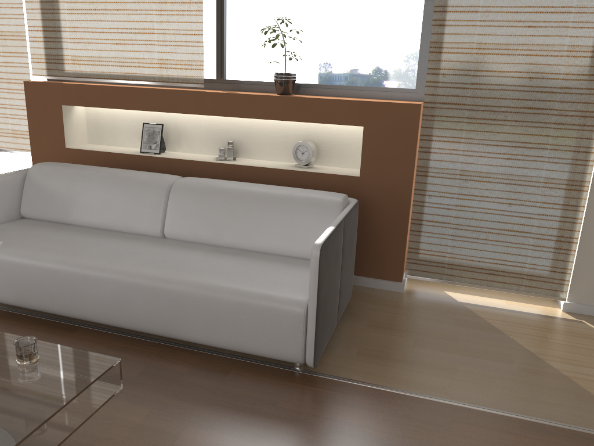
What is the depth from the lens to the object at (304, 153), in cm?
349.2
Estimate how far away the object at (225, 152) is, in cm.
365.9
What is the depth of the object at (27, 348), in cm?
188.8
